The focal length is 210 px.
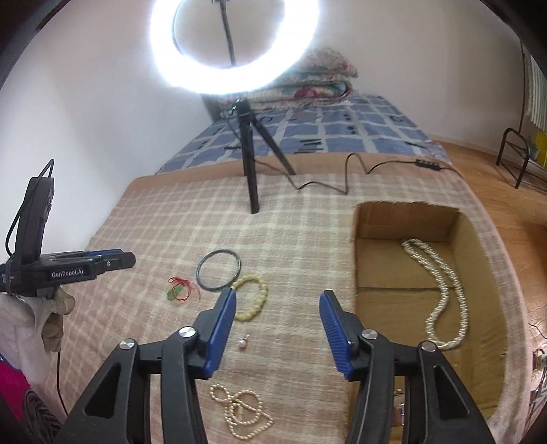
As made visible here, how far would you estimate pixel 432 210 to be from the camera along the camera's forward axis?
0.219 meters

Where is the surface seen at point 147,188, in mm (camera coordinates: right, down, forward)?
(-385, -150, 541)

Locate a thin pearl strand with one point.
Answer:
(241,410)

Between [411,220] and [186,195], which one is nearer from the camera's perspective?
[411,220]

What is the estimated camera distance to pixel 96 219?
1.506 ft

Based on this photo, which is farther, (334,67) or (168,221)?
(334,67)

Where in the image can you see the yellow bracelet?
[261,290]

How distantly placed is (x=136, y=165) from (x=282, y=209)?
1.929 ft

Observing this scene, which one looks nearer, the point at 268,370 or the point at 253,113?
the point at 268,370

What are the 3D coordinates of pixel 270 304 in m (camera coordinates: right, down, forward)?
(-0.005, 0.081, 0.246)

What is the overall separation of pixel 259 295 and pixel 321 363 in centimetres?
11.3

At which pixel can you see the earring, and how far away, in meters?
(242, 343), 0.213 meters

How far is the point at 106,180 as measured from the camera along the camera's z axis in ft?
1.570

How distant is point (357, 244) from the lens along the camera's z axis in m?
0.270

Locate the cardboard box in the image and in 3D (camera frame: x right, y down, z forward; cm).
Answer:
(354, 266), at (9.9, 3.7, 25.0)

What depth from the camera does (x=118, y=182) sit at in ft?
1.735

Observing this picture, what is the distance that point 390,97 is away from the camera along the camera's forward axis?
1.075m

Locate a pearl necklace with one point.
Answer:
(444, 290)

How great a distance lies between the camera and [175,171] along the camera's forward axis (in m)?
0.565

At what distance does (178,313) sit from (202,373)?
22.8 centimetres

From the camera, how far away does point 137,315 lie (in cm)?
25.9

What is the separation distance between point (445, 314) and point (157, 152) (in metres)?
0.937
